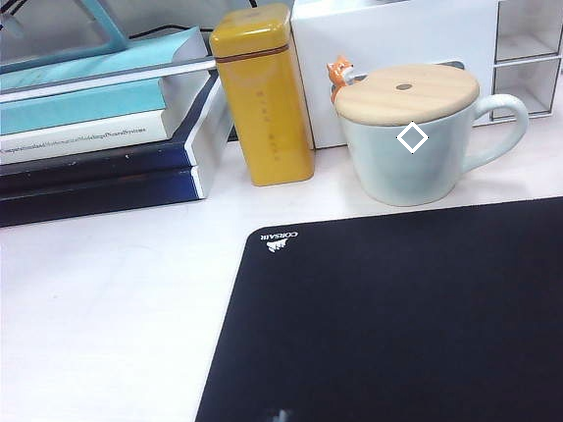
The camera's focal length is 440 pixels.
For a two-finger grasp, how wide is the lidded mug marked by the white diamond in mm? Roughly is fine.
Approximately 130 millimetres.
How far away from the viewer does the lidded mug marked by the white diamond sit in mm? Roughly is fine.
Roughly 291 millimetres.
